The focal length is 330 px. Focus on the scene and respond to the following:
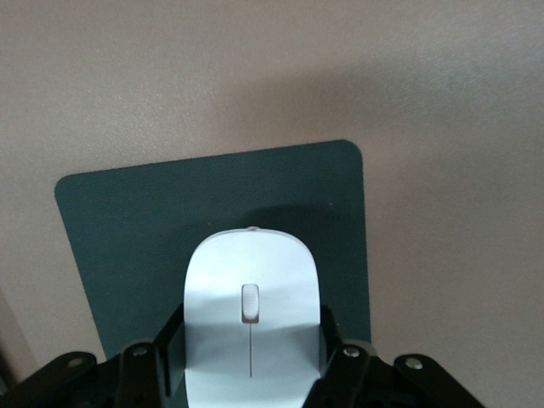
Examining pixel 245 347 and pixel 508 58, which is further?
pixel 508 58

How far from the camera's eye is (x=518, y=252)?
184 mm

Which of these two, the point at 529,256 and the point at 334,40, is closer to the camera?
the point at 334,40

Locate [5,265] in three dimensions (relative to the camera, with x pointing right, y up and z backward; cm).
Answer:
(-15.3, -3.3, -18.6)

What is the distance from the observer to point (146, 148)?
169mm

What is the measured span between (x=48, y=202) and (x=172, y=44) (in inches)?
4.21

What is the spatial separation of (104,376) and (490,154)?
0.20 m

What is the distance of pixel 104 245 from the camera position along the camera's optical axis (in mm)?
182

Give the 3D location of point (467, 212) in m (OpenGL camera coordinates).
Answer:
(0.105, -0.003, -0.178)

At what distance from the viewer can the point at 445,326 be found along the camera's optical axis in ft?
0.65

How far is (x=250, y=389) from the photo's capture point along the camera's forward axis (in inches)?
5.26

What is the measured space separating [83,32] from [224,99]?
0.07m

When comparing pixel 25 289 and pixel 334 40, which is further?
pixel 25 289

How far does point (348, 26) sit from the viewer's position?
154 millimetres

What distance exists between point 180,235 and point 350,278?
9.8 centimetres

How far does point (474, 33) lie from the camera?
0.15 metres

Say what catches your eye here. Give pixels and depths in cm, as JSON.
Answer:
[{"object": "mouse", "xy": [252, 306], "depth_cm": 12.8}]

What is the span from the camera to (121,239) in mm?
181
